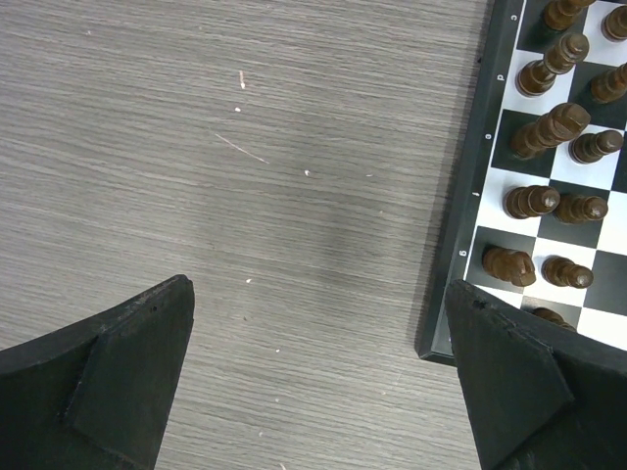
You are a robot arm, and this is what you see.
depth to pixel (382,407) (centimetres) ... 24.9
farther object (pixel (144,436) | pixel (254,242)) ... pixel (254,242)
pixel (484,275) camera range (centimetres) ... 22.4
